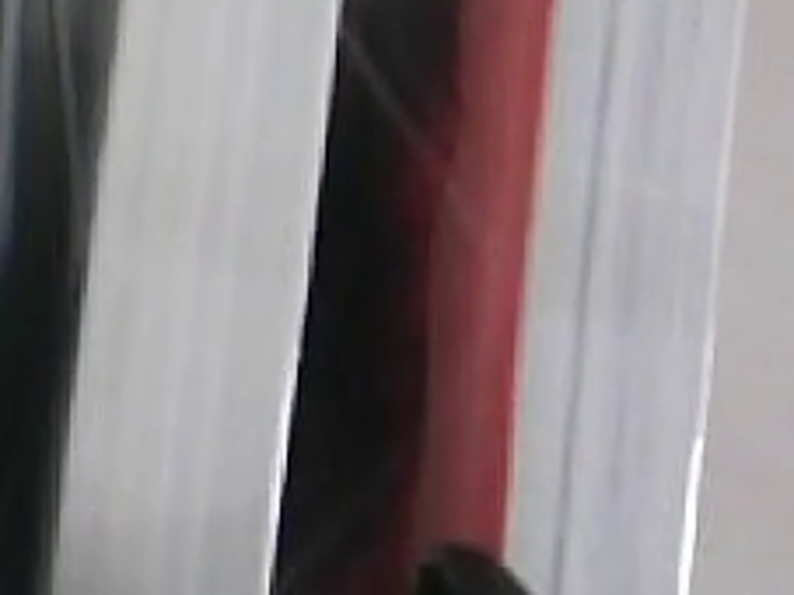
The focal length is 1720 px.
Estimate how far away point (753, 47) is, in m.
0.369
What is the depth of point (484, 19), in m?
0.155
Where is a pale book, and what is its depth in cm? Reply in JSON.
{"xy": [232, 145], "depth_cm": 13.6}
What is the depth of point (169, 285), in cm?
13.4
